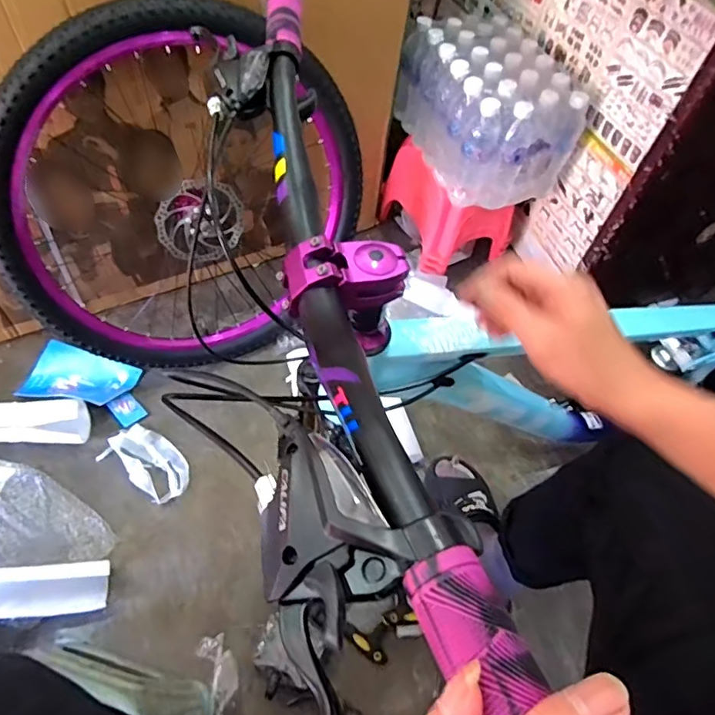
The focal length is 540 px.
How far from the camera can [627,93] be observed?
93.7 cm

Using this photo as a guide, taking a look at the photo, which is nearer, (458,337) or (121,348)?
(458,337)

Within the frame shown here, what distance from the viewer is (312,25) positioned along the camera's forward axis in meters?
0.961

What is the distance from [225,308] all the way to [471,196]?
549 mm

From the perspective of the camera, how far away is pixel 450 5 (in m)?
1.333

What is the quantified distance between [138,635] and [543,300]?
825 millimetres

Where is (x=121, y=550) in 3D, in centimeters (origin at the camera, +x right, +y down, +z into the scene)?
(-40.4, 32.8, 91.1)

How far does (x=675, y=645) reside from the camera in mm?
494

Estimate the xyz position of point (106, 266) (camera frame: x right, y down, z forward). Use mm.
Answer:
(-522, -190, 1080)

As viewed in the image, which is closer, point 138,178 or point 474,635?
point 474,635

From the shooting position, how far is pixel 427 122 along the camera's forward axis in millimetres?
1081

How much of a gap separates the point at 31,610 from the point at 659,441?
2.877ft

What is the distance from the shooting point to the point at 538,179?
108.3cm

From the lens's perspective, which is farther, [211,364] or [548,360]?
[211,364]

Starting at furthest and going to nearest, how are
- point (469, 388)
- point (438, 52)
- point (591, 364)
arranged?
point (438, 52) > point (469, 388) > point (591, 364)

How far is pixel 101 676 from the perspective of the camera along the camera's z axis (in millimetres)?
645

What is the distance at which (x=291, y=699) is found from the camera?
0.813 metres

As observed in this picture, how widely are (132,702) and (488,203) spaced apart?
3.302 feet

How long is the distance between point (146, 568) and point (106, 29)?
2.733 feet

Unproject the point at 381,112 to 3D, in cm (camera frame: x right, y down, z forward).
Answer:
(5.0, -51.9, 111.2)

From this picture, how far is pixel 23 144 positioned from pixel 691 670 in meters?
0.992

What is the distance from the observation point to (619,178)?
1018 millimetres

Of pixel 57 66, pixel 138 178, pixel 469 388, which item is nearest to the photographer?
pixel 469 388
